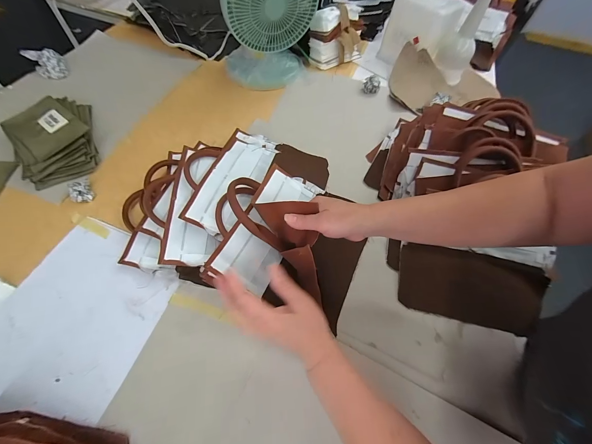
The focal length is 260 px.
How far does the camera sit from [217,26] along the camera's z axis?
2.546ft

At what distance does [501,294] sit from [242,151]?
537mm

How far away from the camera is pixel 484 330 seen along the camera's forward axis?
418 mm

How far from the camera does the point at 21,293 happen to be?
1.359 ft

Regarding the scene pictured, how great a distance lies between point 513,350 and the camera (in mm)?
406

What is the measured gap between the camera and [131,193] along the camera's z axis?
528mm

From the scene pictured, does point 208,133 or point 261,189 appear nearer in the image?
point 261,189

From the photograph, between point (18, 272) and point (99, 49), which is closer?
point (18, 272)

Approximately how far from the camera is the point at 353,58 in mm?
790

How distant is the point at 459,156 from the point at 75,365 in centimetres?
71.1

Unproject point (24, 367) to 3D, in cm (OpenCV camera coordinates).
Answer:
(-39.4, 21.1, 37.3)

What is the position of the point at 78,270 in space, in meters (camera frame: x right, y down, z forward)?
(-0.372, 0.082, 0.439)

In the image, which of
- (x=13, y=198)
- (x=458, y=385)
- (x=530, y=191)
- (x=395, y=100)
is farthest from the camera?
(x=395, y=100)

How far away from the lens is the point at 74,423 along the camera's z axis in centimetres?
33.9

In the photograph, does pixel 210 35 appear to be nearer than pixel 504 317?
No

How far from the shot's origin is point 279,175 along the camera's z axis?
1.566 feet

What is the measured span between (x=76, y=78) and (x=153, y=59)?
0.20 meters

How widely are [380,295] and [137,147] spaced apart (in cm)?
59.6

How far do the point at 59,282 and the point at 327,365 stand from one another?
45.4 centimetres

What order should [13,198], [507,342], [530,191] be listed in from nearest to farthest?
[530,191] → [507,342] → [13,198]

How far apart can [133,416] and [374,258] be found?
43.7cm

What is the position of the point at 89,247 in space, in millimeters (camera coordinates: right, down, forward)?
(-370, 46, 461)

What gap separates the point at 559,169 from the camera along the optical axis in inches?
11.26
